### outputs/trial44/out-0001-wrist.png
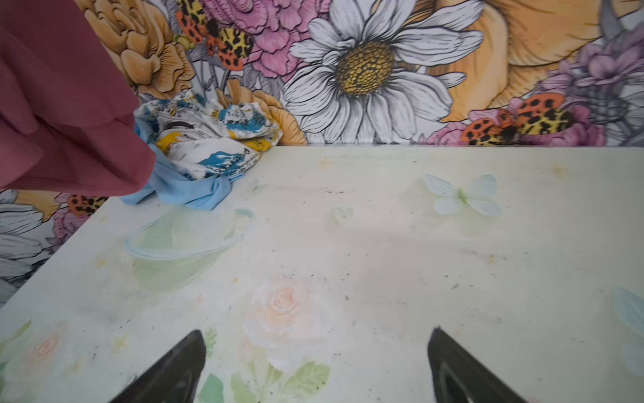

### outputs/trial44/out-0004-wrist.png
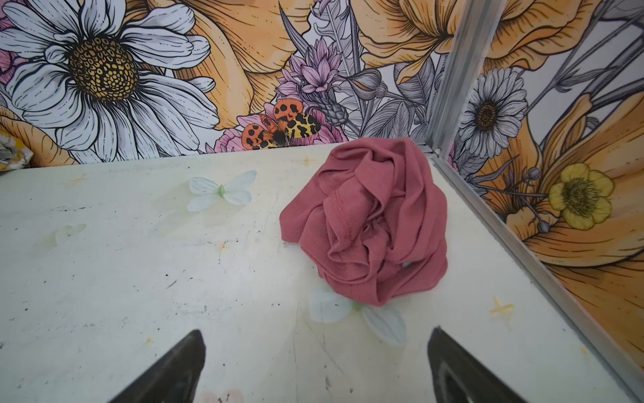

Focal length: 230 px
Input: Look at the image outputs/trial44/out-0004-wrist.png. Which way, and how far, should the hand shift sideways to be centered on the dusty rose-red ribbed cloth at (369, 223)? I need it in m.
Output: It comes to 0.051m to the right.
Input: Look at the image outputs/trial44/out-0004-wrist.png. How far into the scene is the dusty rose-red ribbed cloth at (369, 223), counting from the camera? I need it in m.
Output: The dusty rose-red ribbed cloth at (369, 223) sits about 0.204m away.
